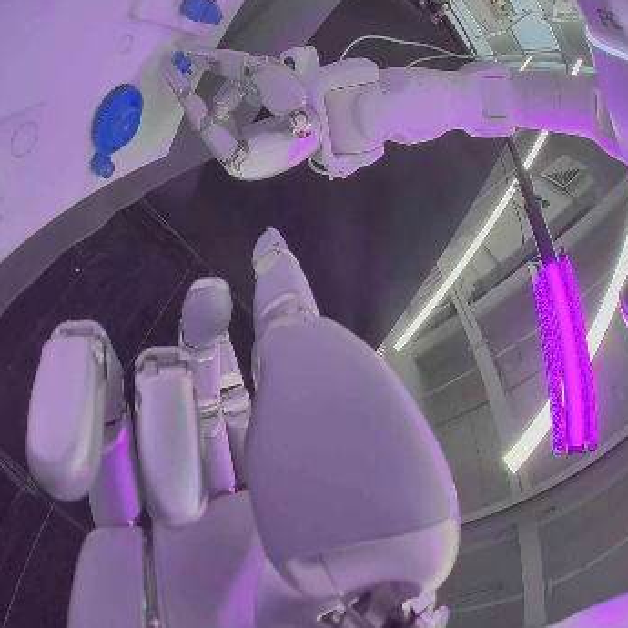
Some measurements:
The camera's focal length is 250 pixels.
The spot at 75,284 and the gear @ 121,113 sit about 0.619 metres from each other.
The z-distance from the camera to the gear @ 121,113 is 0.154 metres.
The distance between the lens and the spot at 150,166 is 0.306 metres.
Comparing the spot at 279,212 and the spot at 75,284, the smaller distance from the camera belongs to the spot at 75,284.
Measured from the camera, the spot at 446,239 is 1.168 metres away.
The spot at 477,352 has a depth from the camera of 1.932 metres.
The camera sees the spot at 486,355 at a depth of 1.834 metres.
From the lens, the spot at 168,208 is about 0.815 metres away.
